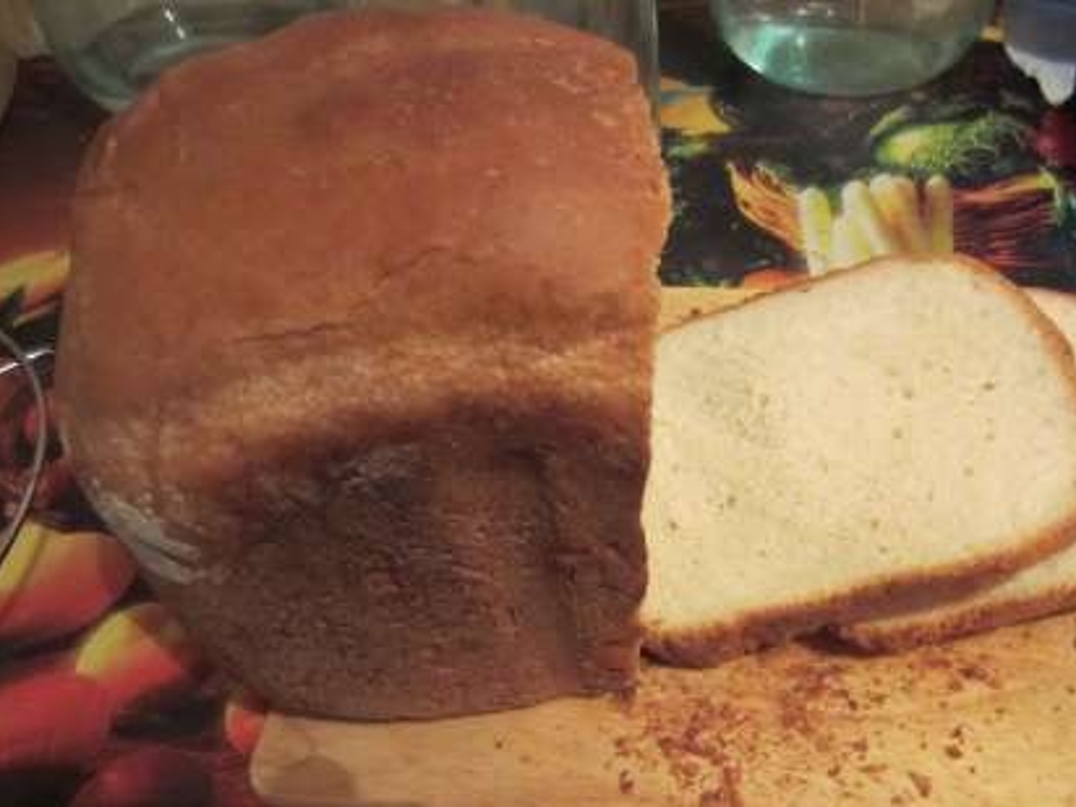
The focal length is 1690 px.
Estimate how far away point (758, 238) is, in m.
0.528
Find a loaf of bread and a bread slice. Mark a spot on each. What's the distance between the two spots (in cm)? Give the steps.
Loaf of bread: pixel (377, 356), depth ≈ 31.6 cm
Bread slice: pixel (857, 453), depth ≈ 40.4 cm
Gap across the image ≈ 10.0 cm
Depth gap = 40.4 - 31.6 = 8.8 cm
Distance = sqrt(gap across the image^2 + depth gap^2) = sqrt(10.0^2 + 8.8^2) = 13.3 cm
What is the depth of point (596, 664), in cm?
37.4
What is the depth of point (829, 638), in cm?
39.4
